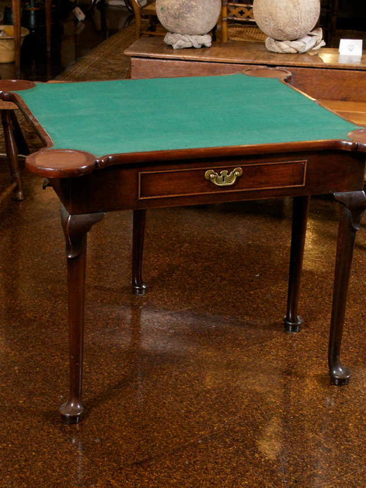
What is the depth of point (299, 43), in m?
3.834
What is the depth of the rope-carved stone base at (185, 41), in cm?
391.0
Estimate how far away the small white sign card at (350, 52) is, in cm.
387.9
